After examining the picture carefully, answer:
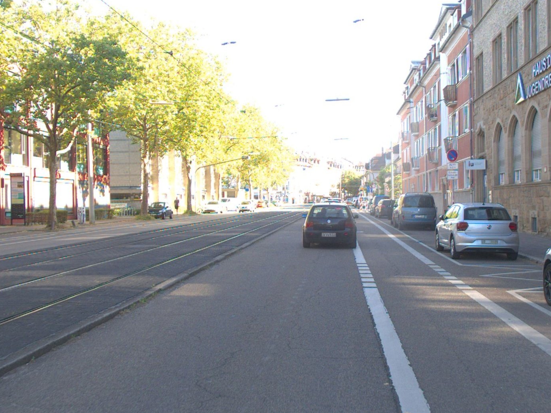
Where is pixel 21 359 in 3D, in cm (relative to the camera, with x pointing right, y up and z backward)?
(-233, -133, -606)

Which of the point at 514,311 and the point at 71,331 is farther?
the point at 514,311

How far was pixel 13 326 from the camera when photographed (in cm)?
742

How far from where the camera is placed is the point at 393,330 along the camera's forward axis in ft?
24.9

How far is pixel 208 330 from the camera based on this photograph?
7717 millimetres

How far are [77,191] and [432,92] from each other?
2927 centimetres

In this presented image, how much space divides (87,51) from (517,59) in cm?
2166

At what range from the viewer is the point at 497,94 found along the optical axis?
97.9 ft

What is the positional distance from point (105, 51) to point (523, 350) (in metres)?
28.6

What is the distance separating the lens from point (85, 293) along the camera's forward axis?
10078 millimetres

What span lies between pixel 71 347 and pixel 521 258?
13209 mm

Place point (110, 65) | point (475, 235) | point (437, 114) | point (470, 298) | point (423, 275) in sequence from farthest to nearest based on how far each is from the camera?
1. point (437, 114)
2. point (110, 65)
3. point (475, 235)
4. point (423, 275)
5. point (470, 298)

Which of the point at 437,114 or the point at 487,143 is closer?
the point at 487,143

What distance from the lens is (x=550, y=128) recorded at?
74.4 feet

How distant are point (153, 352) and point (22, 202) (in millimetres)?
37673

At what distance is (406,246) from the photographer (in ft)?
67.2

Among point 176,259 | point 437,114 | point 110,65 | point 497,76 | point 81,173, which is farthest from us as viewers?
point 81,173

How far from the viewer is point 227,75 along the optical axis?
6943cm

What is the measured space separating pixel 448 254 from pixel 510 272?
14.4ft

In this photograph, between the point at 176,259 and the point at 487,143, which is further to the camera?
the point at 487,143

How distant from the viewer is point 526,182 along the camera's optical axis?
25310 mm

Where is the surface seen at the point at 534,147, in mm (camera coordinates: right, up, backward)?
(10278, 2241, -25049)

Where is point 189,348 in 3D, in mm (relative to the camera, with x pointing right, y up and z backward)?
(-893, -1406, -6752)
